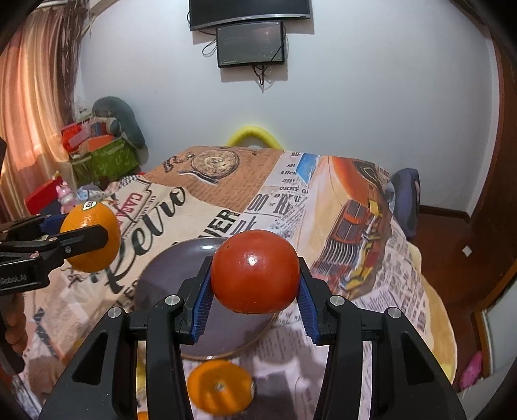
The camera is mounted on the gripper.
Tell me: is the round red tomato at pixel (255, 271) closer to or farther from the camera than the dark plate at pixel (181, 258)?
closer

is a 0.03 meters opening between the fingers too small for the round red tomato at pixel (255, 271)?
yes

